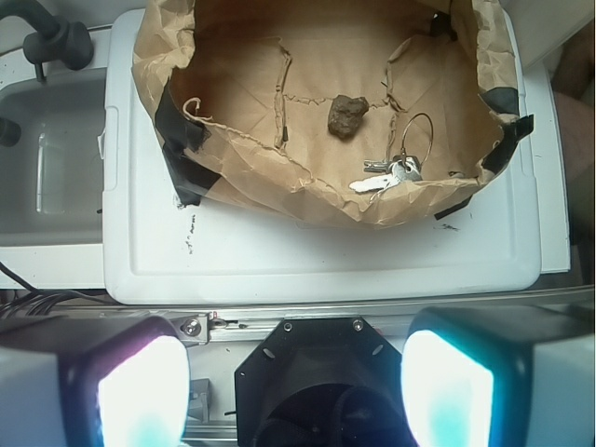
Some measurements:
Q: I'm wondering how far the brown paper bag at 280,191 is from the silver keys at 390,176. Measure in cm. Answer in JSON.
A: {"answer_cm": 15.2}
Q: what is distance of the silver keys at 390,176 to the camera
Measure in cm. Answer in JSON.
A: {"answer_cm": 28.2}
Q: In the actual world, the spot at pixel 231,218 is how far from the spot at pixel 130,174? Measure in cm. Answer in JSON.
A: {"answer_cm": 10.8}
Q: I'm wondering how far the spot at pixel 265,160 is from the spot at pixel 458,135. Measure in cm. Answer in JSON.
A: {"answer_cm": 21.2}
